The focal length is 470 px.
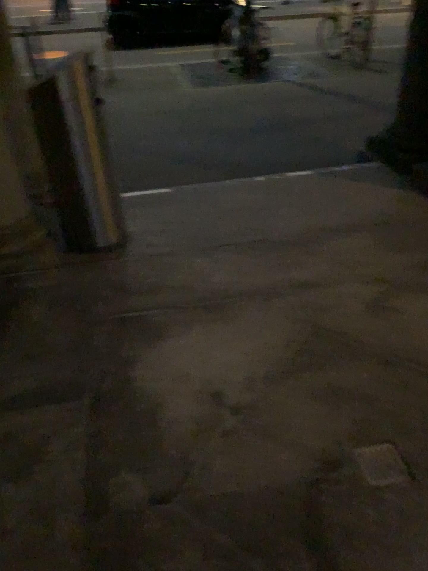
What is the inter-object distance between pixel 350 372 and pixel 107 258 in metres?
1.48

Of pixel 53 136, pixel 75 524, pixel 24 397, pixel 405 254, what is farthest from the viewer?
pixel 405 254

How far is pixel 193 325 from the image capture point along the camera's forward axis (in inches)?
85.4

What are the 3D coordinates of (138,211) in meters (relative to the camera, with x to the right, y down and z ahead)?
(-0.50, -0.45, 3.17)

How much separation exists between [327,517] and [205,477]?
39cm

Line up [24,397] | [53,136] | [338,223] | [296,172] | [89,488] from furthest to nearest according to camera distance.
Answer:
[296,172]
[338,223]
[53,136]
[24,397]
[89,488]

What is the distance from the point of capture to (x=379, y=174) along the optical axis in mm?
3465

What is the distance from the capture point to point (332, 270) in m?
2.48

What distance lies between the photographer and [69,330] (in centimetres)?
219

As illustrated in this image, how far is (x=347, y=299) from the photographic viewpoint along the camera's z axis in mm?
2266

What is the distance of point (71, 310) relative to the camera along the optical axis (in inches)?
90.9

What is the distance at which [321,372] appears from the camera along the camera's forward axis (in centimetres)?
189

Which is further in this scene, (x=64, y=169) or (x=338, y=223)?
(x=338, y=223)

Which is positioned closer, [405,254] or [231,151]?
[405,254]

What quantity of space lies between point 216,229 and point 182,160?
65.8 inches

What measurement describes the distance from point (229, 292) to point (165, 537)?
4.03ft

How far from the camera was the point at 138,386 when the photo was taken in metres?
1.88

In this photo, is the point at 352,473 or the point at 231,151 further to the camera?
the point at 231,151

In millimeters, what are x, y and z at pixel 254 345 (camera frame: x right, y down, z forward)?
(178, 287, 2045)

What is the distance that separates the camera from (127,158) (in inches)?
179

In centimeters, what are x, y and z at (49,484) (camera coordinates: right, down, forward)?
(-54, 67, 154)

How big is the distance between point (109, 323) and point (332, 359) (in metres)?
1.02

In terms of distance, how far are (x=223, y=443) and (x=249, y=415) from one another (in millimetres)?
159
